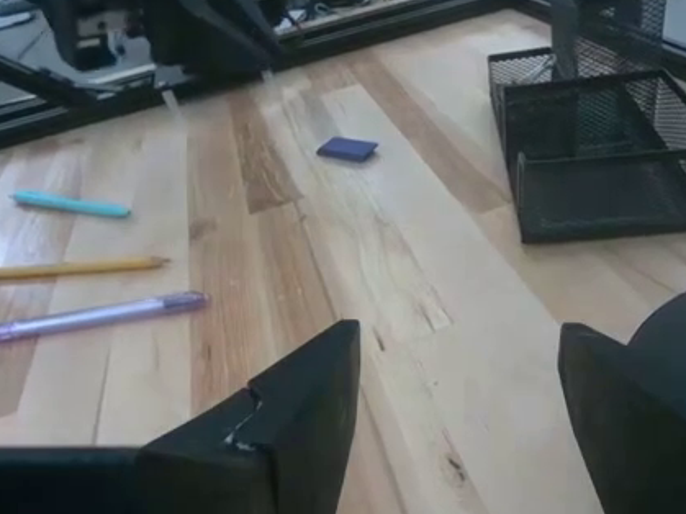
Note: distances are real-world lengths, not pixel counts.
Prompt: How much is the distance from the spot at pixel (x=519, y=320) to the spot at pixel (x=315, y=406)?
Response: 0.199 meters

Prompt: Check whether the spot at pixel (x=192, y=401) lies at a greater depth than the spot at pixel (x=639, y=349). Yes or no?
Response: Yes

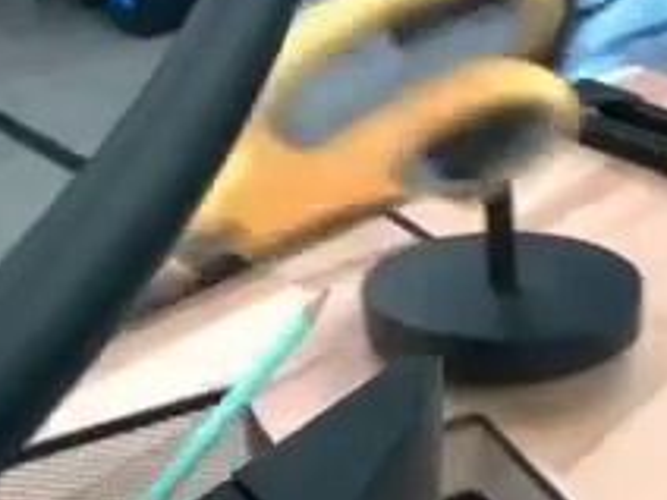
Prompt: How much is the distance from the spot at pixel (x=369, y=121) to the spot at pixel (x=379, y=259)?
Response: 0.425 meters

Prompt: Check whether the spot at pixel (x=375, y=168) lies at a greater depth than the spot at pixel (x=586, y=152). Yes or no?
Response: No

